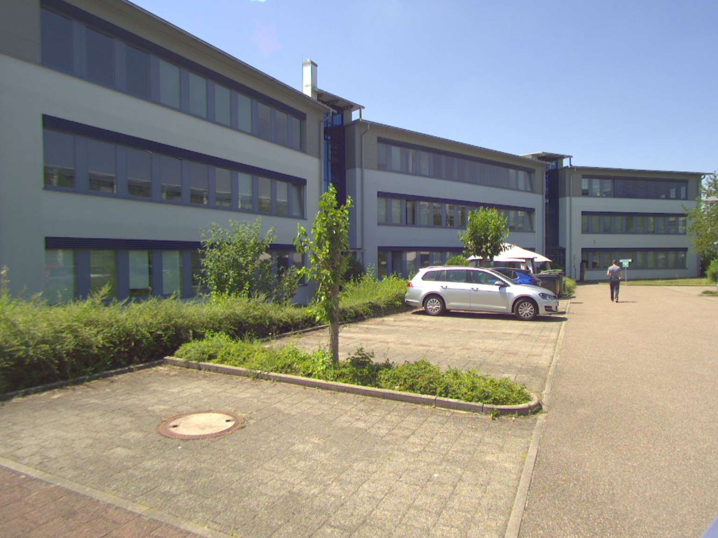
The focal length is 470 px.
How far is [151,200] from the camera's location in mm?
15790

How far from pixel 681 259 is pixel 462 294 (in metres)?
41.0

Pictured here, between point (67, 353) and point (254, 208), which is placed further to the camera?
point (254, 208)

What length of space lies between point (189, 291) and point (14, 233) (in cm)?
597

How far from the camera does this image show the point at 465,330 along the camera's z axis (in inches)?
416

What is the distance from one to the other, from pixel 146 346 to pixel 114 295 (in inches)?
370

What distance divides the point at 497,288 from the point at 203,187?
1162 centimetres

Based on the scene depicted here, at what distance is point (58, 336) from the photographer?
5.77 m

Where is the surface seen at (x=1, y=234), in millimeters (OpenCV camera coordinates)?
(-8984, -832, 12036)

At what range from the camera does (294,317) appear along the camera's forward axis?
397 inches

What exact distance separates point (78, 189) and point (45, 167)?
3.17 ft

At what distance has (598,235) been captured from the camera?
4114 cm

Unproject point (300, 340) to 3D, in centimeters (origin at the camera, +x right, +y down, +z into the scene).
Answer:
(-108, 129, 875)

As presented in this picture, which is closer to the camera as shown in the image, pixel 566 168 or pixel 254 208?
pixel 254 208

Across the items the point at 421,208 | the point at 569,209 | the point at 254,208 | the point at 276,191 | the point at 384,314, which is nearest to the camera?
the point at 384,314

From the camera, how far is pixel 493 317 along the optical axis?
1313cm

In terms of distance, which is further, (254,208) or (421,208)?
(421,208)

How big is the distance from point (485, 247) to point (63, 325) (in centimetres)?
1256

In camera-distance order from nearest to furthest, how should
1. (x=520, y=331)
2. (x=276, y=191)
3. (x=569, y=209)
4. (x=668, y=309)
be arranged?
(x=520, y=331) → (x=668, y=309) → (x=276, y=191) → (x=569, y=209)

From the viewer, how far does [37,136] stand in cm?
1274

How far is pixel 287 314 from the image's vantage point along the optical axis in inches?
390

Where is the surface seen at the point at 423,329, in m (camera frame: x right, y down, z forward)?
(1.50, 1.33, 10.64)

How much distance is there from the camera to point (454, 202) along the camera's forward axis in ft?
106
